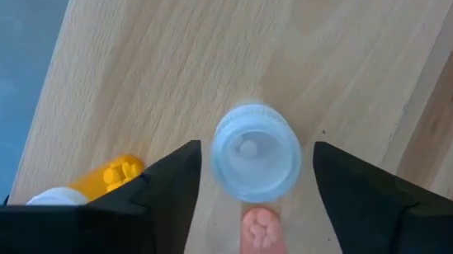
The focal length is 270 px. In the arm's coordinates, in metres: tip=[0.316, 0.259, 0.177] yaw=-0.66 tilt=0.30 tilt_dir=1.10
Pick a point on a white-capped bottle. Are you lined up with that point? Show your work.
White-capped bottle: pixel (255, 153)
Spot straight below the gripper: (263, 154)
Error right in the picture: about -0.003 m
Error up in the picture: about 0.005 m
Picture right, in the arm's axes = (cos(yaw), sin(yaw)) = (cos(-0.66), sin(-0.66)) = (0.790, -0.613)
Picture up, in the arm's axes = (-sin(yaw), cos(yaw)) = (0.613, 0.790)
Move = error right * picture right + error up * picture up = -0.003 * (0.790, -0.613) + 0.005 * (0.613, 0.790) = (0.001, 0.006) m
Goal = tip + move = (0.316, 0.259) + (0.001, 0.006) = (0.317, 0.265) m
Distance to move = sqrt(0.001^2 + 0.006^2) = 0.006 m
Lined up (within 0.02 m)? 0.006 < 0.02, so yes
